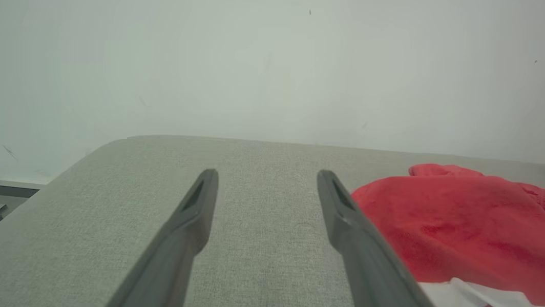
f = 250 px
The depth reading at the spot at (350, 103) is 0.66 m.
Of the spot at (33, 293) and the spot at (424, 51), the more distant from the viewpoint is the spot at (424, 51).
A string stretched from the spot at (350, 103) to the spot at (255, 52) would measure 0.27 m.
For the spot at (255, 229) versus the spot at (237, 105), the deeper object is the spot at (237, 105).
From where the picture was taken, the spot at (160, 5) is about 0.56 m away.
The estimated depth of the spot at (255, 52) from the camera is 0.61 m.
